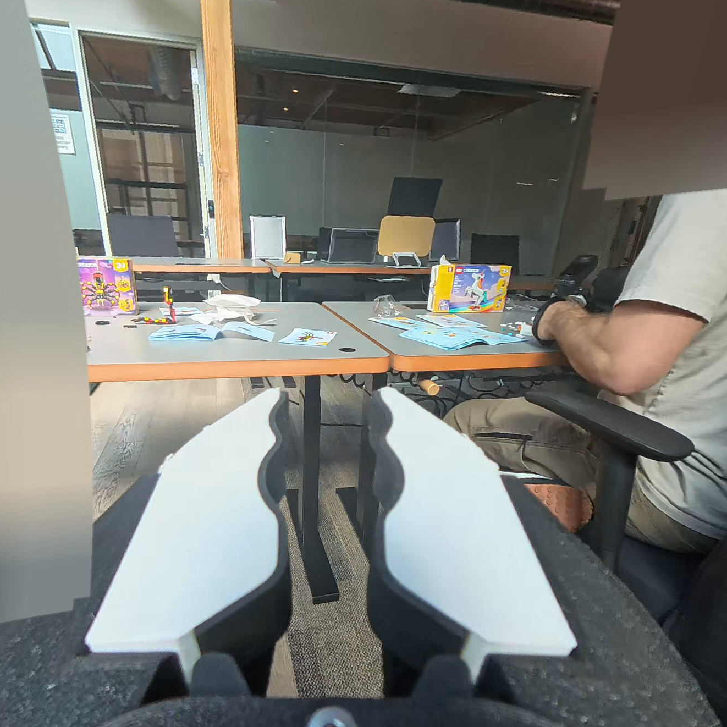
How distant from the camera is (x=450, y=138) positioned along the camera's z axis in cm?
504.1

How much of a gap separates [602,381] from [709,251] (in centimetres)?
20.7

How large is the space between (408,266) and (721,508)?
2329mm

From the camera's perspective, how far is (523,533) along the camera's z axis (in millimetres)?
79

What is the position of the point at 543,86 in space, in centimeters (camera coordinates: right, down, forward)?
(178.8, -274.6, 515.4)

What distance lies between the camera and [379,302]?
133.6 cm

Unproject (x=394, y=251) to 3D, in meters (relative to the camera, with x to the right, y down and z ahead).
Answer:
(0.174, -0.679, 2.962)

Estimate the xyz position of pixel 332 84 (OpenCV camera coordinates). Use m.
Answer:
(-0.325, -2.535, 4.560)

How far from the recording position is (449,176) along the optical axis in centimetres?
513.6

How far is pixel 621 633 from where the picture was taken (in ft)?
0.203

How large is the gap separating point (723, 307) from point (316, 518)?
3.527 ft

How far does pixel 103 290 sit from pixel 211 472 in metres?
1.235

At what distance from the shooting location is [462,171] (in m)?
5.165

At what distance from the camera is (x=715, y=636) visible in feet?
1.840

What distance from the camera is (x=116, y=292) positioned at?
3.732 feet

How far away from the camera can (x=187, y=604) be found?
0.197ft
